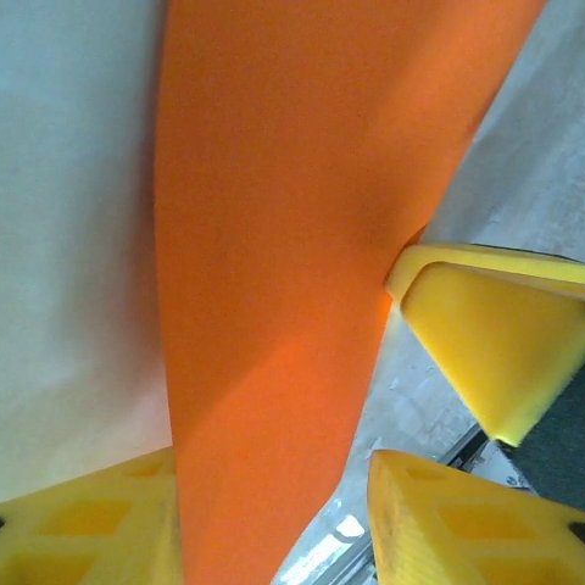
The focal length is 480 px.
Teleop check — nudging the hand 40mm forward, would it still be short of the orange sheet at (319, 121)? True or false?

False.

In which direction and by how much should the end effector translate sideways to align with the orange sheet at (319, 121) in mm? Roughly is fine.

6 to the right

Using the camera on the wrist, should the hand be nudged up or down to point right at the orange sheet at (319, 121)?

up

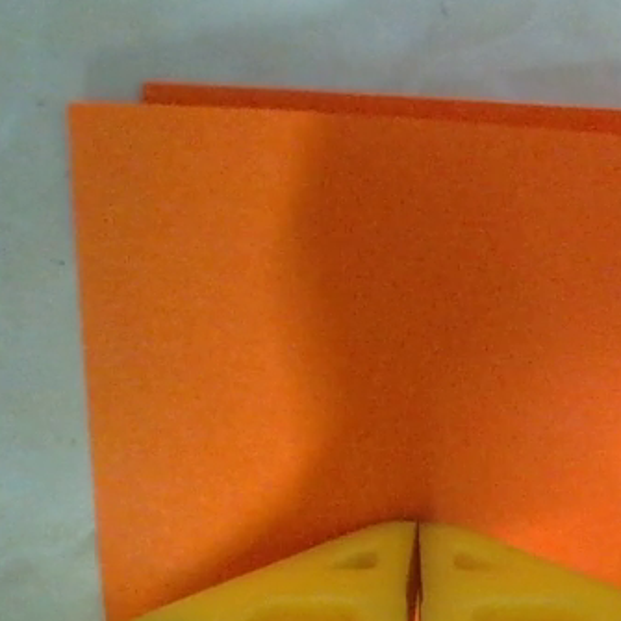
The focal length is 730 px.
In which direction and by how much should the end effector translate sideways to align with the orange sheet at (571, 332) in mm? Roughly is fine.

19 to the right

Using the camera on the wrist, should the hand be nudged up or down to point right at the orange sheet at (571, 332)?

up

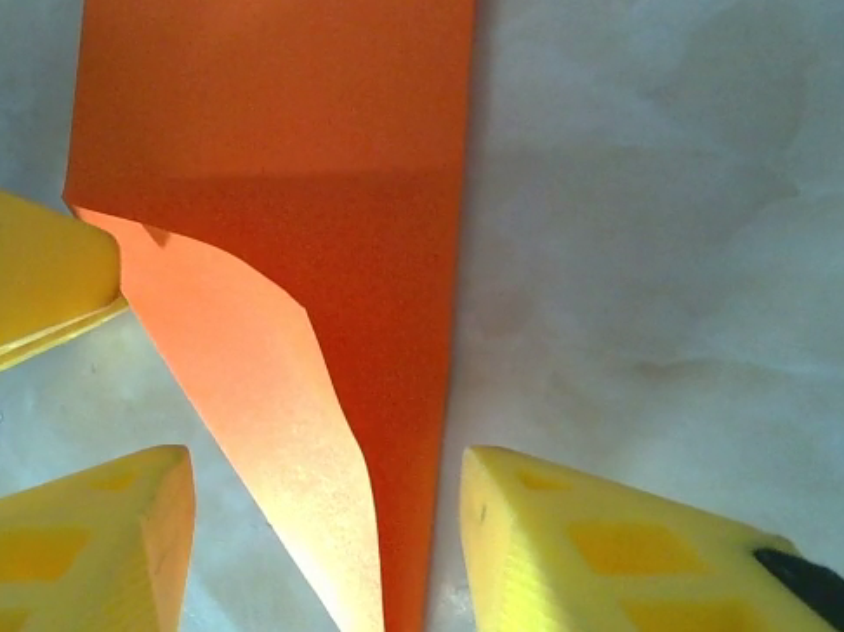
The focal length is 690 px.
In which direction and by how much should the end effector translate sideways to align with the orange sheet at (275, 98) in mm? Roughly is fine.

12 to the left

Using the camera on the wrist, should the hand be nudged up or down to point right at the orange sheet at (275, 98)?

up

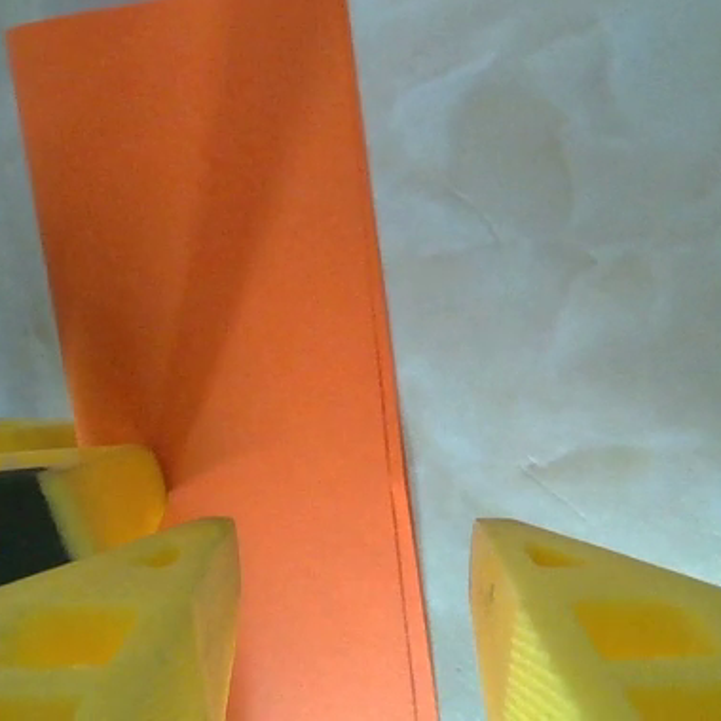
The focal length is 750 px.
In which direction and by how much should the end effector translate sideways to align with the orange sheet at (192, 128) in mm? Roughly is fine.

34 to the left

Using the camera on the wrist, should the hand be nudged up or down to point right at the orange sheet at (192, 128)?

up

